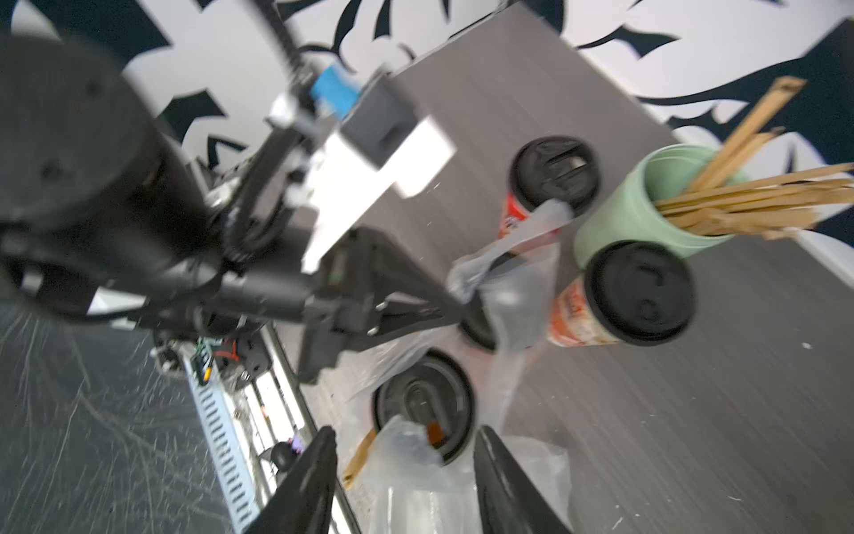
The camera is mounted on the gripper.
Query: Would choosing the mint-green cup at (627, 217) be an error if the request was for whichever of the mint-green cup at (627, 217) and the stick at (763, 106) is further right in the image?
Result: yes
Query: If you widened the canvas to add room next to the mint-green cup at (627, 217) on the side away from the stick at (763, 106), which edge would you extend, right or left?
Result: left
